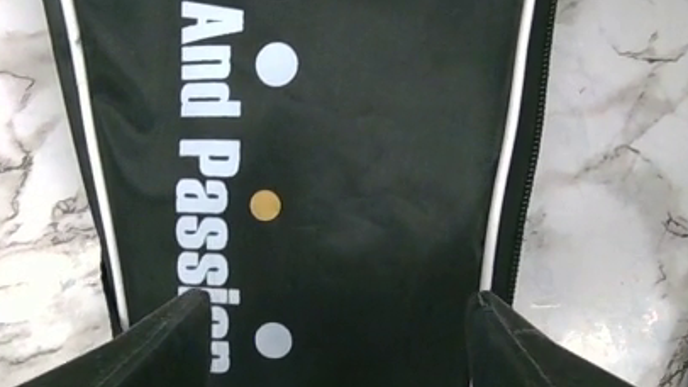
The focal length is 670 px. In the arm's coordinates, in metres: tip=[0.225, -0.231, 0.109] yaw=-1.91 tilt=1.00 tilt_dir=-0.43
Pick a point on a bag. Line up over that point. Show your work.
Bag: pixel (302, 5)
Spot straight below the gripper: (327, 305)
Offset right in the image ≈ -0.009 m
Offset up in the image ≈ 0.082 m
Image right, in the arm's axes = (cos(yaw), sin(yaw)) = (cos(-1.91), sin(-1.91)) = (-0.333, -0.943)
Image up, in the arm's axes = (-sin(yaw), cos(yaw)) = (0.943, -0.333)
Move = offset right * image right + offset up * image up = -0.009 * (-0.333, -0.943) + 0.082 * (0.943, -0.333) = (0.080, -0.019) m
Target = tip + move = (0.225, -0.231) + (0.080, -0.019) = (0.305, -0.250) m
Distance to move = sqrt(0.080^2 + (-0.019)^2) = 0.082 m
Lined up already (within 0.02 m)? 0.082 >= 0.02, so no
